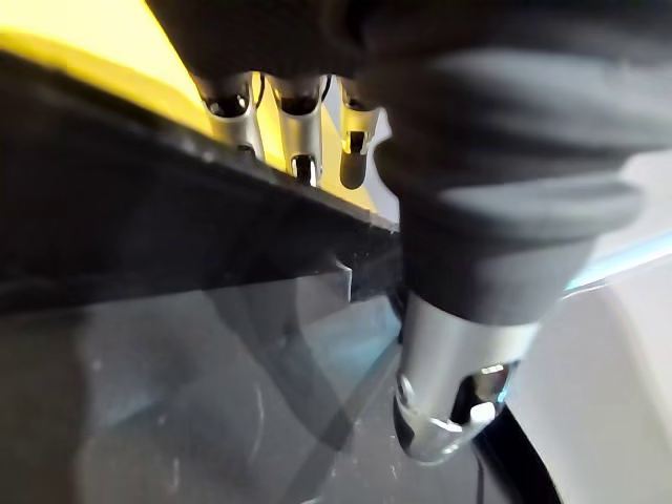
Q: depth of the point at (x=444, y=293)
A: about 64 millimeters
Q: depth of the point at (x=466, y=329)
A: about 67 millimeters
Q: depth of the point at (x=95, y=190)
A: about 63 millimeters
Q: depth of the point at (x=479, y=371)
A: about 72 millimeters
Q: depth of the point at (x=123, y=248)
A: about 85 millimeters
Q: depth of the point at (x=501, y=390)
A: about 77 millimeters
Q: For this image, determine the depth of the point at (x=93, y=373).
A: about 61 millimeters
